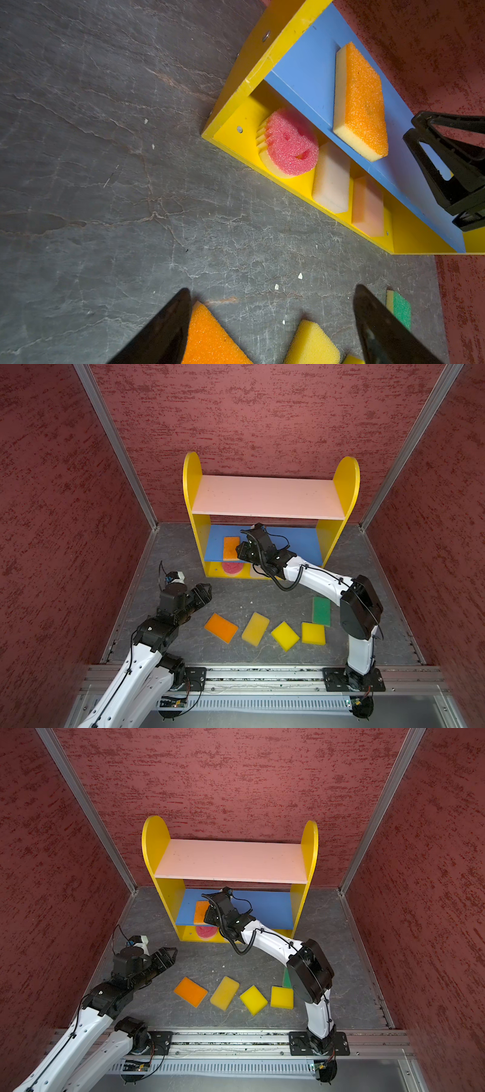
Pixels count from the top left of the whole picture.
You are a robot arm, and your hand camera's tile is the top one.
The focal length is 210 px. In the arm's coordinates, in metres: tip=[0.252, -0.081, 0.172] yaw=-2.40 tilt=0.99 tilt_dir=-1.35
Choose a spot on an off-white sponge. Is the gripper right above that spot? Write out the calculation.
Off-white sponge: pixel (330, 179)
Spot straight below the gripper: (175, 277)
Error right in the image ≈ 0.227 m
Error up in the image ≈ 0.139 m
Image right, in the arm's axes = (cos(yaw), sin(yaw)) = (cos(-2.40), sin(-2.40)) = (-0.737, -0.675)
Image up, in the arm's axes = (-sin(yaw), cos(yaw)) = (0.675, -0.737)
Move = error right · image right + error up · image up = 0.227 · (-0.737, -0.675) + 0.139 · (0.675, -0.737) = (-0.073, -0.256) m
Goal = tip + move = (0.252, -0.081) + (-0.073, -0.256) = (0.179, -0.337) m
Distance to move = √((-0.073)² + (-0.256)²) = 0.266 m
Lined up (within 0.02 m)? 0.266 ≥ 0.02, so no
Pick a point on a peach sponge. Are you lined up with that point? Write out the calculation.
Peach sponge: pixel (366, 205)
Spot straight below the gripper: (175, 277)
Error right in the image ≈ 0.335 m
Error up in the image ≈ 0.112 m
Image right, in the arm's axes = (cos(yaw), sin(yaw)) = (cos(-2.40), sin(-2.40)) = (-0.737, -0.675)
Image up, in the arm's axes = (-sin(yaw), cos(yaw)) = (0.675, -0.737)
Move = error right · image right + error up · image up = 0.335 · (-0.737, -0.675) + 0.112 · (0.675, -0.737) = (-0.171, -0.309) m
Goal = tip + move = (0.252, -0.081) + (-0.171, -0.309) = (0.081, -0.390) m
Distance to move = √((-0.171)² + (-0.309)²) = 0.353 m
Lined up (within 0.02 m)? 0.353 ≥ 0.02, so no
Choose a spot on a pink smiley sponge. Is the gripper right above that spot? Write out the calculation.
Pink smiley sponge: pixel (291, 142)
Spot straight below the gripper: (175, 277)
Error right in the image ≈ 0.125 m
Error up in the image ≈ 0.170 m
Image right, in the arm's axes = (cos(yaw), sin(yaw)) = (cos(-2.40), sin(-2.40)) = (-0.737, -0.675)
Image up, in the arm's axes = (-sin(yaw), cos(yaw)) = (0.675, -0.737)
Move = error right · image right + error up · image up = 0.125 · (-0.737, -0.675) + 0.170 · (0.675, -0.737) = (0.023, -0.210) m
Goal = tip + move = (0.252, -0.081) + (0.023, -0.210) = (0.275, -0.291) m
Distance to move = √(0.023² + (-0.210)²) = 0.211 m
Lined up (within 0.02 m)? 0.211 ≥ 0.02, so no
